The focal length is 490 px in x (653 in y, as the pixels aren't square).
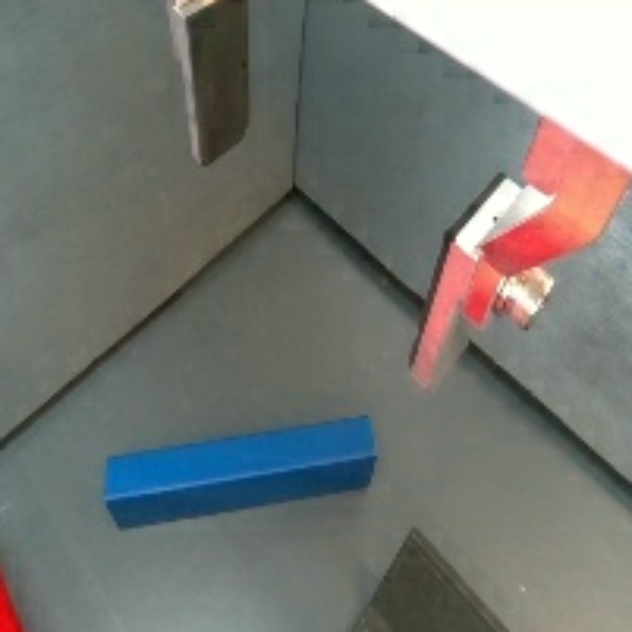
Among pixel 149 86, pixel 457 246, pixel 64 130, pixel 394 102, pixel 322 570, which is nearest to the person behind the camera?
pixel 457 246

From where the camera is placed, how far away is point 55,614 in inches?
9.96

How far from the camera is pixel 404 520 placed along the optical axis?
0.292 metres

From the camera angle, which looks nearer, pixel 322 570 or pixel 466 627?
pixel 466 627

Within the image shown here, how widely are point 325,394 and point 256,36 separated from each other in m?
0.219

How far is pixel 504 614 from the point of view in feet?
0.884

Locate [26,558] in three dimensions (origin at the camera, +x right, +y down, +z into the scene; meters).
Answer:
(-0.165, 0.104, 0.266)

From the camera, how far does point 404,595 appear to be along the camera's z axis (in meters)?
0.252

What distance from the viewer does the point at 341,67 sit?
1.303ft

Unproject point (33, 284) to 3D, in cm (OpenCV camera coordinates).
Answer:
(-17.9, -1.5, 30.0)

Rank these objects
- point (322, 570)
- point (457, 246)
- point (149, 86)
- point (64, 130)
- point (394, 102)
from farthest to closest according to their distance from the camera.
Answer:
point (394, 102), point (149, 86), point (64, 130), point (322, 570), point (457, 246)

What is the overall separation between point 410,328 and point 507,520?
11.6 cm

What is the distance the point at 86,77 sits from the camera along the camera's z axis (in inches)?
12.43

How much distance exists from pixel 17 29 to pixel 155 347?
17.2cm

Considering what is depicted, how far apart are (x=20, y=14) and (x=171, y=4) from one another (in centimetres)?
21.3

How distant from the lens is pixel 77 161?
313mm

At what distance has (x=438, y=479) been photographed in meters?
0.306

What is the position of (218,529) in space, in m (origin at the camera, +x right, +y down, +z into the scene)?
(-0.057, 0.094, 0.282)

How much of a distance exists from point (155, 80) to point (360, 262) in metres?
0.180

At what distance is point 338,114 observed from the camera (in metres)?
0.397

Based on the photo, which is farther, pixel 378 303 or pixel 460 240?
pixel 378 303

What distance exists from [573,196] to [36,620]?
0.949ft

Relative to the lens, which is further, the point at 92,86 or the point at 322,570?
the point at 92,86
